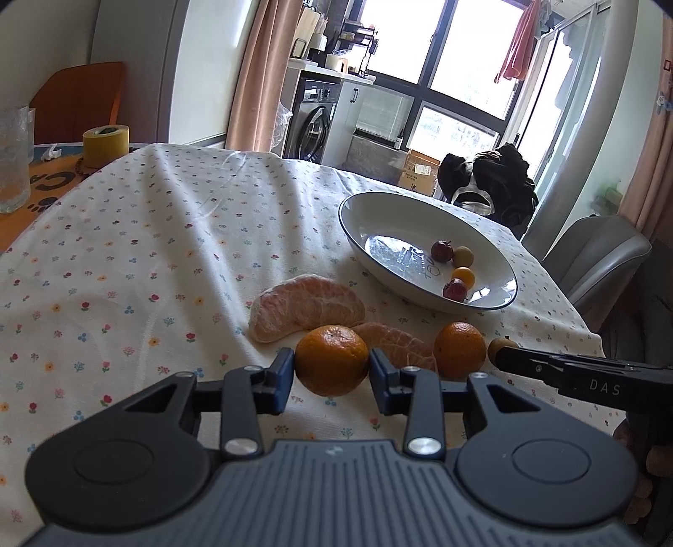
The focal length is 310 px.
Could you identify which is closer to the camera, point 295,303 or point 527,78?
point 295,303

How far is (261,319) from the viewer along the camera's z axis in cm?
20.4

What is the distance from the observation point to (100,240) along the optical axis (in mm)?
232

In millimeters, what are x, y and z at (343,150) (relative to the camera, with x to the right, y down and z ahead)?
(97, -1142, 2577)

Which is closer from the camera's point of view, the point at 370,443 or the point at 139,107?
the point at 370,443

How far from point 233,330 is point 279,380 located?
0.10 meters

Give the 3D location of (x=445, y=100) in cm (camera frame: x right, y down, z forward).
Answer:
(99.7, -158.0, 229.5)

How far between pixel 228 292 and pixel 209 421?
0.331 feet

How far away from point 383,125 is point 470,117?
2.704 feet

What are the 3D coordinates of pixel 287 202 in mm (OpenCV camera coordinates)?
(-55, -94, 368)

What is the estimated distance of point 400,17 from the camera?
6.647 feet

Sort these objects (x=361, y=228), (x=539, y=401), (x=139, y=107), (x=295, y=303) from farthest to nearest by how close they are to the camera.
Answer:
(x=139, y=107) → (x=361, y=228) → (x=295, y=303) → (x=539, y=401)

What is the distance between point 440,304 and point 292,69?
1.55m

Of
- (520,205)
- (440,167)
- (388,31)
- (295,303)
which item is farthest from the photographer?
(388,31)

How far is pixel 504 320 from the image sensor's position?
302mm

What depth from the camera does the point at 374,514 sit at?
0.04 m

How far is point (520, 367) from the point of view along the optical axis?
0.19m

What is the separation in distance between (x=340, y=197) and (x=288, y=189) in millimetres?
80

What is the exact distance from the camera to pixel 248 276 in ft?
0.84

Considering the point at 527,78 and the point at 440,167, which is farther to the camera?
the point at 527,78

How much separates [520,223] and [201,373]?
1.27 m

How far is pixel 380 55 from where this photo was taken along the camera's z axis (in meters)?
2.29

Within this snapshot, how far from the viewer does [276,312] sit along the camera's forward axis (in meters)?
0.21
